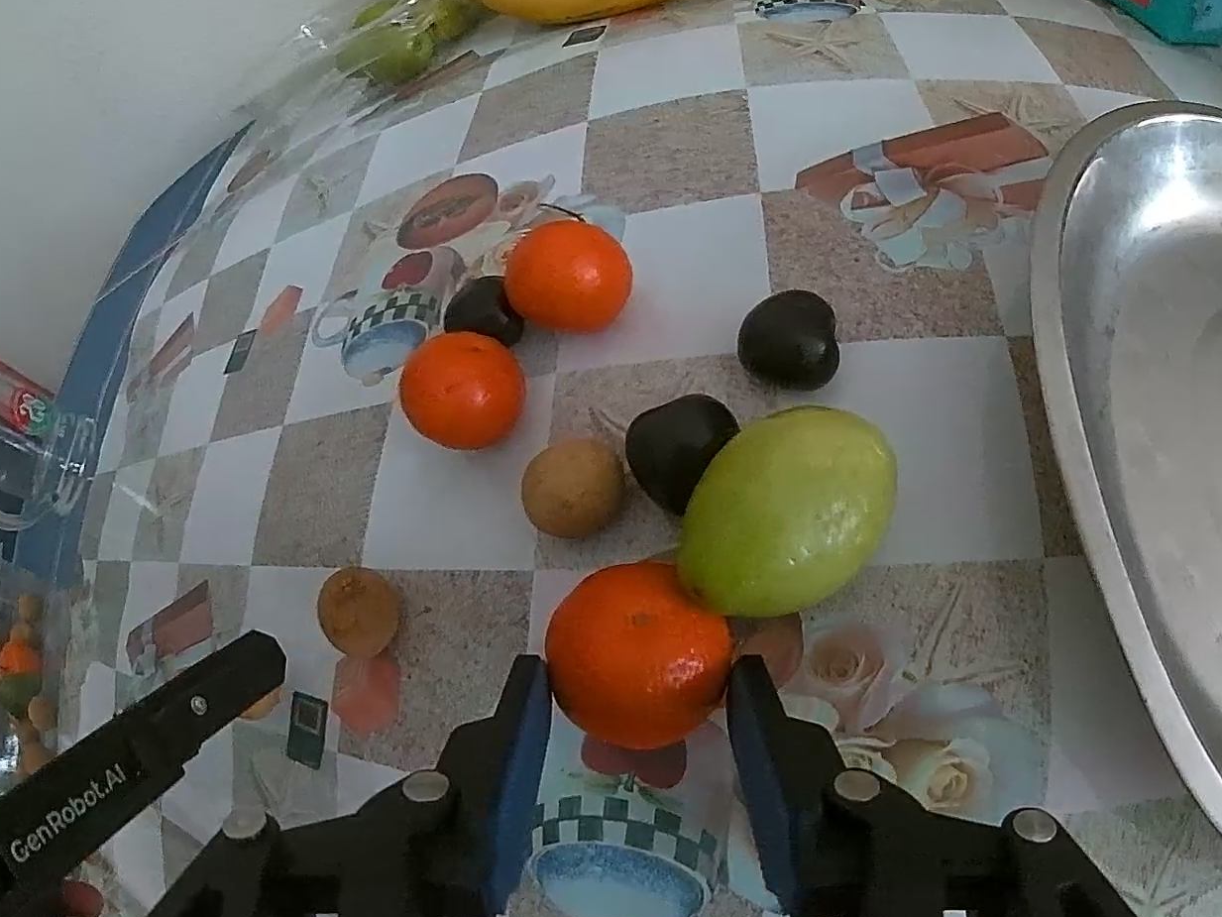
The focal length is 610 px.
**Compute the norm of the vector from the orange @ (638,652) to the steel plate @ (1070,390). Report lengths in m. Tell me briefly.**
Best guess: 0.102 metres.

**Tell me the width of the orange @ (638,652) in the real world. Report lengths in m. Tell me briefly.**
Somewhere near 0.037 metres.

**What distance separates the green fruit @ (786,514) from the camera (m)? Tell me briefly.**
Roughly 0.106 metres.

